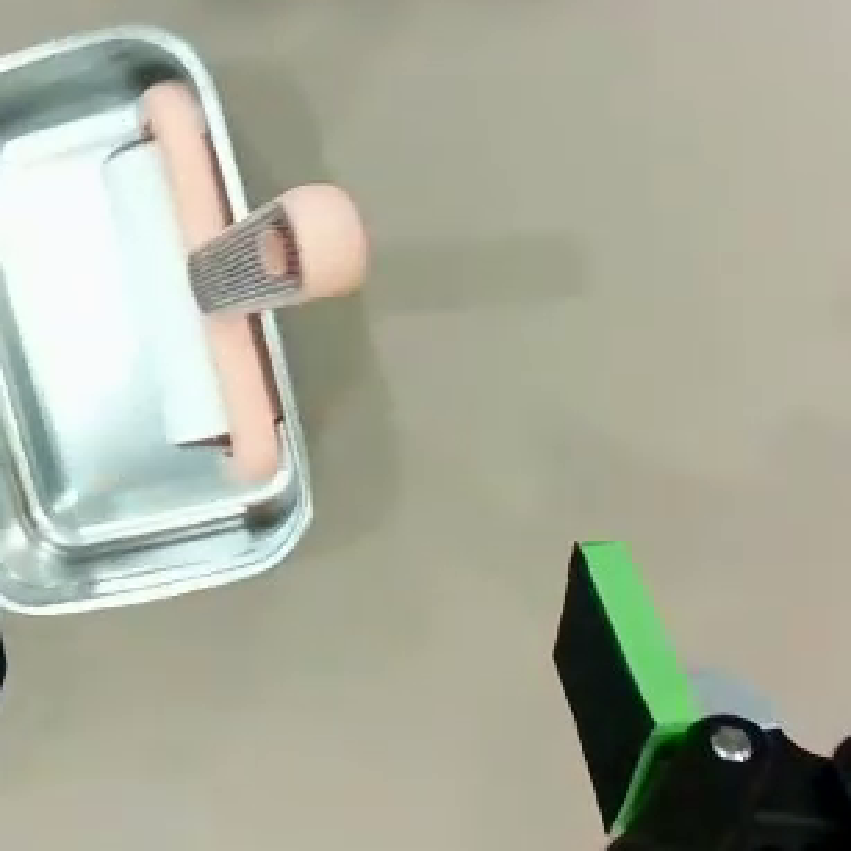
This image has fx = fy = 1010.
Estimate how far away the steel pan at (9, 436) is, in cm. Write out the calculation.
Actual size: about 18.7 cm
Edges: (16, 53), (155, 601)
Size in pixels = sqrt((155 - 16)^2 + (601 - 53)^2) = 565 px
Distance = focal length * actual size / size in pixels = 1010 * 18.7 / 565 = 33.4 cm
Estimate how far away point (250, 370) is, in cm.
31.4
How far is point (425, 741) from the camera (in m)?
0.371
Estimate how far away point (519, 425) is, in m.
0.363
